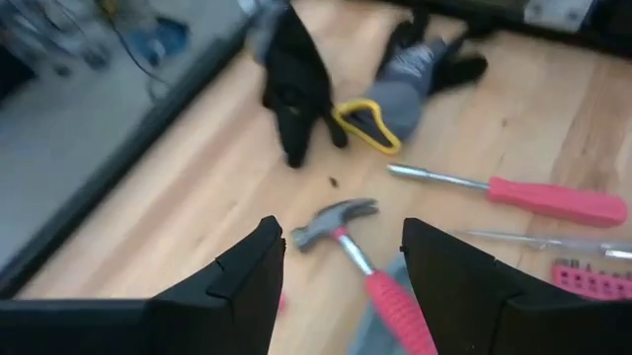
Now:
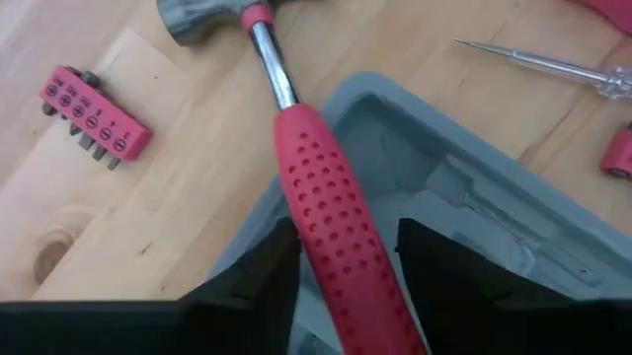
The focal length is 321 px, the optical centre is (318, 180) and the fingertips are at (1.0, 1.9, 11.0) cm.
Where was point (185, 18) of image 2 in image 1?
[305, 238]
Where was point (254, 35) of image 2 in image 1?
[341, 241]
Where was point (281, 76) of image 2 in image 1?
[358, 260]
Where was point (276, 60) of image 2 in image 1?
[357, 252]
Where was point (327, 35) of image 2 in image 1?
[374, 234]
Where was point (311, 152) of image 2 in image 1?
[389, 292]
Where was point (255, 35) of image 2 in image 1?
[341, 241]
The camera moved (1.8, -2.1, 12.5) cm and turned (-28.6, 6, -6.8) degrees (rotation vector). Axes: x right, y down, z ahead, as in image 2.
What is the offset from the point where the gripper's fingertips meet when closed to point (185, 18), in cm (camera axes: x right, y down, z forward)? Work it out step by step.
Same point in image 1: (305, 238)
Lens distortion: small
Without the rotation = (305, 238) rotated by (28.6, -6, 6.8) degrees = (272, 69)
Parallax in x = 272 - 185 = 87 px
Pixels from centre = 272 - 318 = -46 px
Depth = (focal length * move right - pixels from centre * move ahead) / parallax = (321 * 1.8 - (-46) * 12.5) / 87 = (577.8 - (-575)) / 87 = 1152.8 / 87 = 13.3 cm
Right of the camera ~ -5.6 cm
Down from the camera ~ -6.9 cm
From the fingertips = (right, down, depth) - fingertips = (-5.6, -6.9, 13.3) - (1.0, 1.9, 11.0) = (-6.6, -8.8, 2.3) cm
If I closed now, would that point be between the fingertips? no
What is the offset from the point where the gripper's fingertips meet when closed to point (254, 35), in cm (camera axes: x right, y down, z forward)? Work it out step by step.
Same point in image 1: (341, 241)
Lens distortion: small
Without the rotation = (341, 241) rotated by (28.6, -6, 6.8) degrees = (309, 77)
Parallax in x = 309 - 254 = 55 px
Pixels from centre = 309 - 318 = -9 px
Depth = (focal length * move right - pixels from centre * move ahead) / parallax = (321 * 1.8 - (-9) * 12.5) / 55 = (577.8 - (-112.5)) / 55 = 690.3 / 55 = 12.6 cm
Right of the camera = (x - centre x) * depth / focal length = (254 - 318) * 12.6 / 321 = -2.5 cm
Down from the camera = (y - centre y) * depth / focal length = (35 - 180) * 12.6 / 321 = -5.7 cm
From the fingertips = (right, down, depth) - fingertips = (-2.5, -5.7, 12.6) - (1.0, 1.9, 11.0) = (-3.5, -7.6, 1.6) cm
If I closed now, would that point be between the fingertips? no
